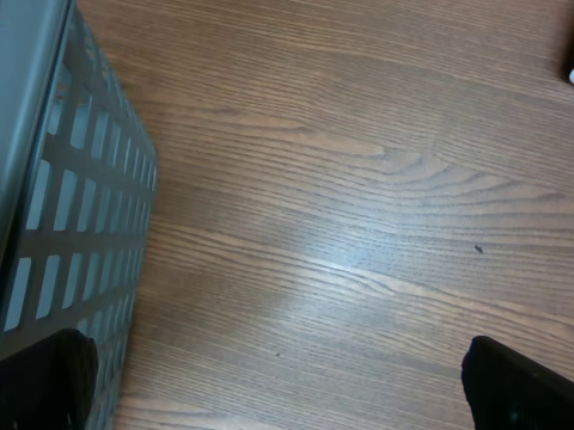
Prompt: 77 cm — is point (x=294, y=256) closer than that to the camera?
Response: yes

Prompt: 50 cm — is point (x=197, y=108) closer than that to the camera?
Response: yes

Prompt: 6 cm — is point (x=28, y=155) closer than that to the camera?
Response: no

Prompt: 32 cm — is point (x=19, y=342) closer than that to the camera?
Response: yes

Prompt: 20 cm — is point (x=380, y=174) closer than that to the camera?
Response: no

